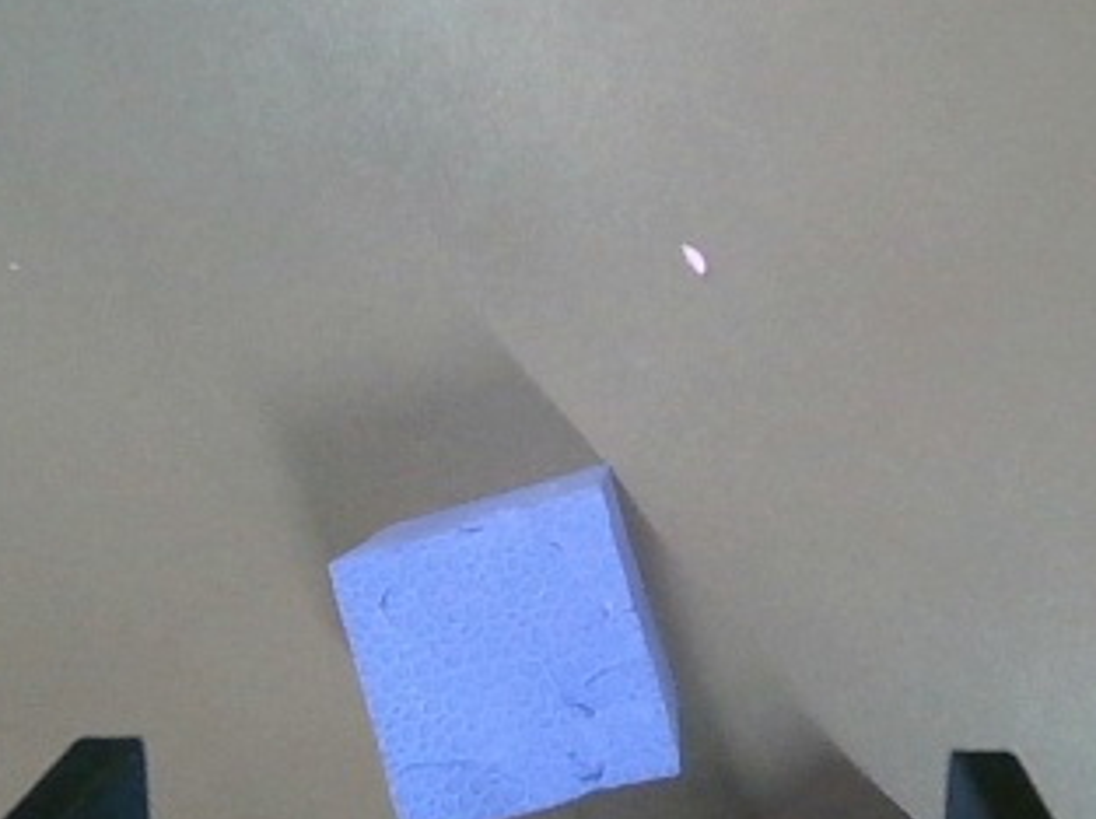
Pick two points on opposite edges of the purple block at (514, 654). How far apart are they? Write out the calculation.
Real size ≈ 6.1 cm
Edge pixels: (364, 697), (650, 616)
Apparent size = √((650 − 364)² + (697 − 616)²) = 297 px
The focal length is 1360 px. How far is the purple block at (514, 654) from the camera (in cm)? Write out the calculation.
Distance = focal length × real size / apparent size = 1360 × 6.1 / 297 = 27.9 cm
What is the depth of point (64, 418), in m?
0.341
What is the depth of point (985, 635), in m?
0.335
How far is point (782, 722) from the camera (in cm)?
33.6
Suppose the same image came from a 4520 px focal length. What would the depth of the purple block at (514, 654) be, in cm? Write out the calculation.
Distance = focal length × real size / apparent size = 4520 × 6.1 / 297 = 92.8 cm
